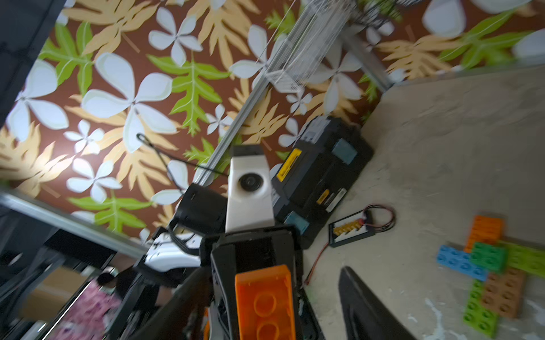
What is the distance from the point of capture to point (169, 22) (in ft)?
1.833

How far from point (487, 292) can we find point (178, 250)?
48.8 centimetres

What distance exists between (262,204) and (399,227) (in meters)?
0.415

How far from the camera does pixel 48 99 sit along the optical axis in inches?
21.17

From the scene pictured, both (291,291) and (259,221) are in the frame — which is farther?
(259,221)

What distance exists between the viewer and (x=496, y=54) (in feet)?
1.487

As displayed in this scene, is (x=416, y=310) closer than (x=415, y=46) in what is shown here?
Yes

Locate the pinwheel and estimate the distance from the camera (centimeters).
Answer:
(490, 265), 27.3 centimeters

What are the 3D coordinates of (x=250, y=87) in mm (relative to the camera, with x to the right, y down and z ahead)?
(-72, -260, 653)

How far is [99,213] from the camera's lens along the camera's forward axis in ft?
2.135

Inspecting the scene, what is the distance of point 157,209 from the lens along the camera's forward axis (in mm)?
685

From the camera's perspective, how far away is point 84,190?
0.622m

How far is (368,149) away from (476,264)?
1.223 ft

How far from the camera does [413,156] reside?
0.504 m

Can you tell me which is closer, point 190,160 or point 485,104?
point 485,104

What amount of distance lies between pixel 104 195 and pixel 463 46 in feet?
3.675

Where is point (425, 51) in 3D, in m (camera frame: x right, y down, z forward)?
(0.455, -0.321, 0.563)

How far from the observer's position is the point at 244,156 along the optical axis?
16.5 cm
